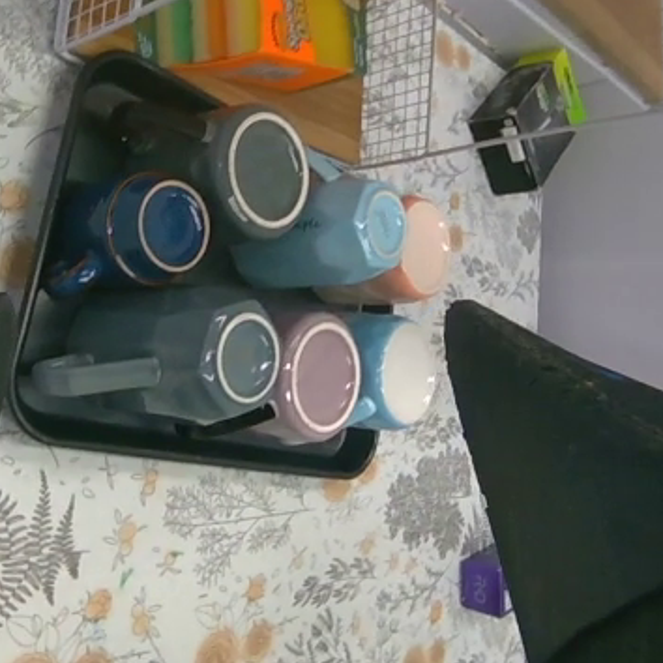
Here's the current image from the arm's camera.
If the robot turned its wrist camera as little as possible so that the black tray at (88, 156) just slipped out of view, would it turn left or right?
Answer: right
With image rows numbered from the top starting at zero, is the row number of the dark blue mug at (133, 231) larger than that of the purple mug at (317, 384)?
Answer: no
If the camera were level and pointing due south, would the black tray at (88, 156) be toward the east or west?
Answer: east
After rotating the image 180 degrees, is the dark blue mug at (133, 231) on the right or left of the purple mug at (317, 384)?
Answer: right
